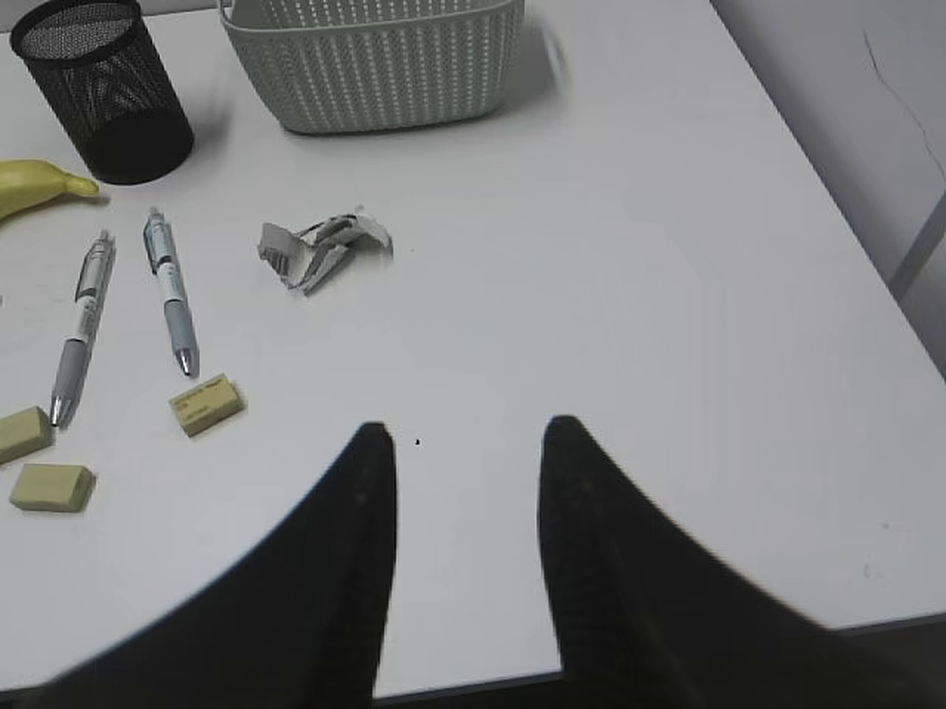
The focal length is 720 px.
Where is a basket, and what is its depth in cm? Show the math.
Pixel: (333, 65)
Edge pixels: (243, 66), (510, 66)
Apparent size = 510 - 243 = 267 px
Real size ≈ 17.7 cm
Distance from the camera = focal length * real size / apparent size = 720 * 17.7 / 267 = 47.7 cm
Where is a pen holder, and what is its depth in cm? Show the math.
Pixel: (86, 50)
Edge pixels: (55, 110), (162, 64)
Apparent size = sqrt((162 - 55)^2 + (110 - 64)^2) = 116 px
Real size ≈ 7.2 cm
Distance from the camera = focal length * real size / apparent size = 720 * 7.2 / 116 = 44.7 cm
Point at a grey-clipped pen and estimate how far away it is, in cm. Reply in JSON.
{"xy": [96, 266], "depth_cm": 45.2}
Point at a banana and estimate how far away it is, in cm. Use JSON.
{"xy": [31, 183], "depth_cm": 47.3}
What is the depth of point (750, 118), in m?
0.513
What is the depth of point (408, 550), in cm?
34.1
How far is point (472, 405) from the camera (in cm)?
38.5
